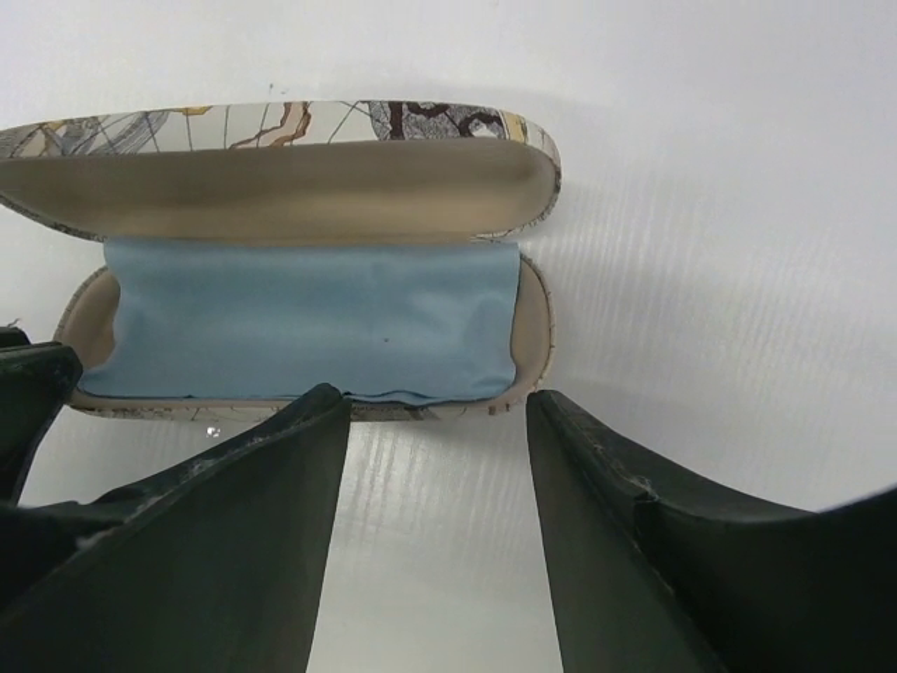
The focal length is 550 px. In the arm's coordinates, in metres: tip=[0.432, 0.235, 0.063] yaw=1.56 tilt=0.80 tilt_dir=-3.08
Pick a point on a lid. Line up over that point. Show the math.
Lid: at (310, 178)
Going straight down, the gripper lands at: (440, 389)
Error right in the picture ≈ -0.034 m
Error up in the picture ≈ 0.060 m
Picture right, in the arm's axes = (cos(yaw), sin(yaw)) = (cos(1.56), sin(1.56)) = (0.011, 1.000)
Picture up, in the arm's axes = (-sin(yaw), cos(yaw)) = (-1.000, 0.011)
Move = error right · picture right + error up · picture up = -0.034 · (0.011, 1.000) + 0.060 · (-1.000, 0.011) = (-0.060, -0.033) m
New position = tip + move = (0.432, 0.235) + (-0.060, -0.033) = (0.372, 0.202) m
Length of the move = √((-0.060)² + (-0.033)²) = 0.068 m
Lined up already (within 0.02 m)? 0.068 ≥ 0.02, so no
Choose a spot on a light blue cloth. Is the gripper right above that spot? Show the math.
Light blue cloth: at (390, 323)
Going straight down, the gripper lands at: (440, 389)
Error right in the picture ≈ -0.016 m
Error up in the picture ≈ 0.020 m
Picture right, in the arm's axes = (cos(yaw), sin(yaw)) = (cos(1.56), sin(1.56)) = (0.011, 1.000)
Picture up, in the arm's axes = (-sin(yaw), cos(yaw)) = (-1.000, 0.011)
Move = error right · picture right + error up · picture up = -0.016 · (0.011, 1.000) + 0.020 · (-1.000, 0.011) = (-0.020, -0.016) m
New position = tip + move = (0.432, 0.235) + (-0.020, -0.016) = (0.412, 0.219) m
Length of the move = √((-0.020)² + (-0.016)²) = 0.026 m
Lined up (within 0.02 m)? 0.026 ≥ 0.02, so no
